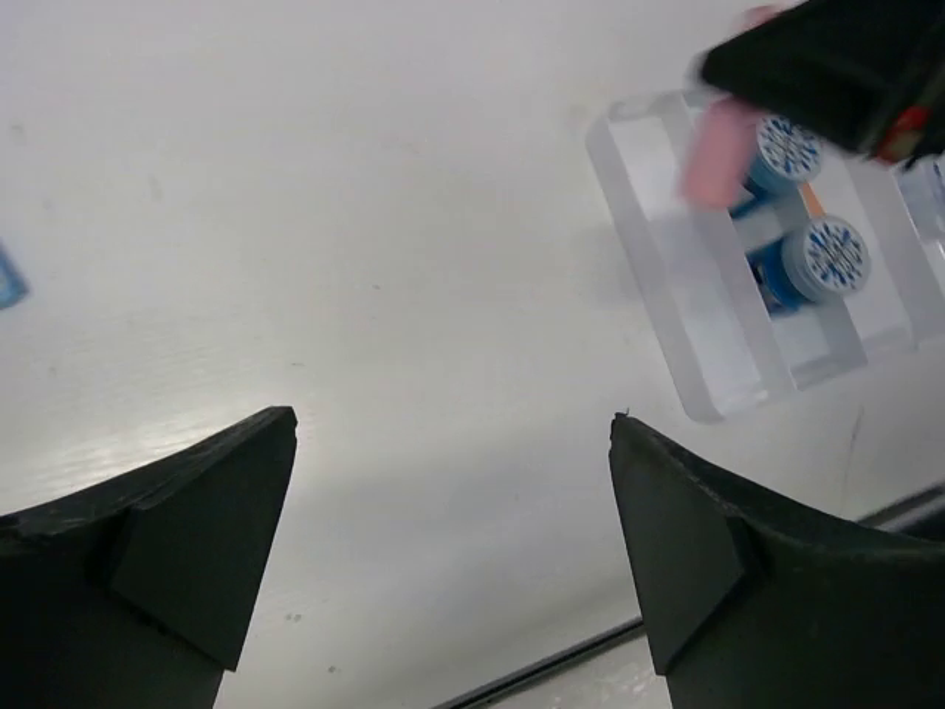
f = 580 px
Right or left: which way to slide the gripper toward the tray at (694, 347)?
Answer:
right
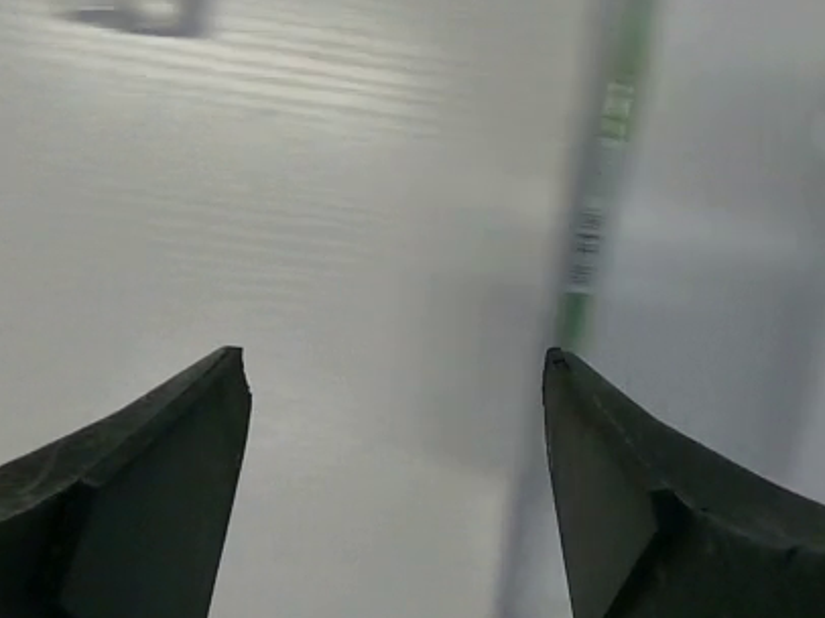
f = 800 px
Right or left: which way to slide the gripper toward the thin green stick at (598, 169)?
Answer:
right
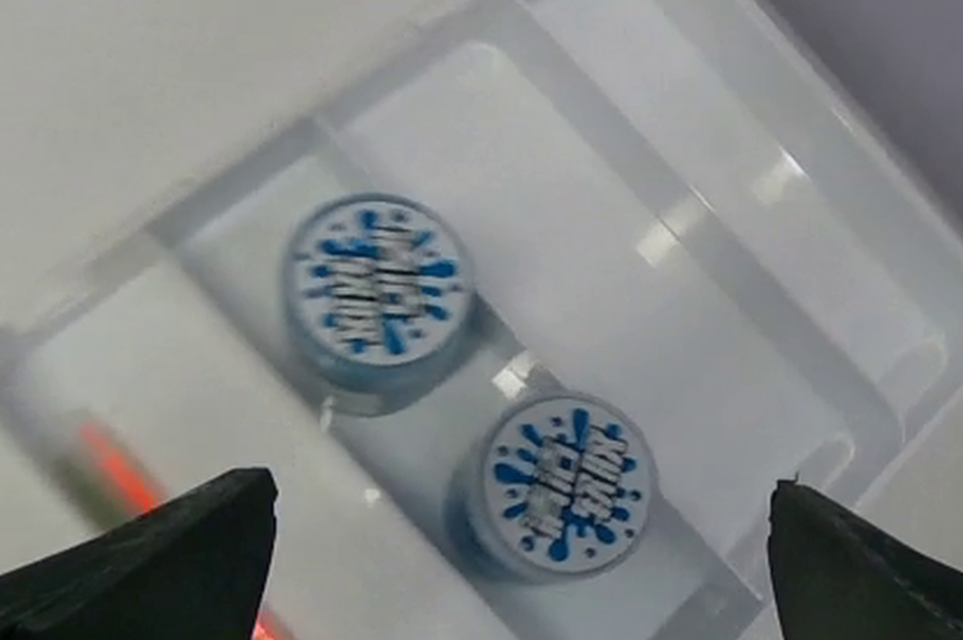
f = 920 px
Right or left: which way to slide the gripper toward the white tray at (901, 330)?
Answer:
right
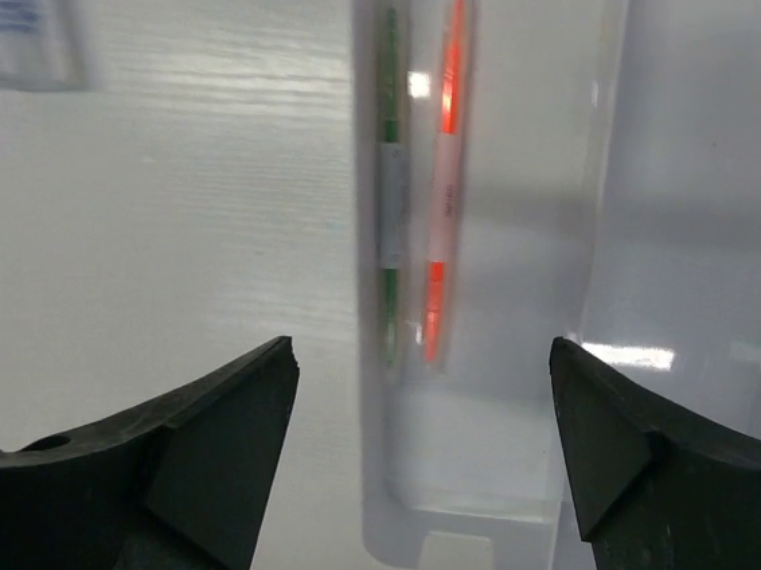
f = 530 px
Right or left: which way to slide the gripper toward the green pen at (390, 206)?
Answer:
left
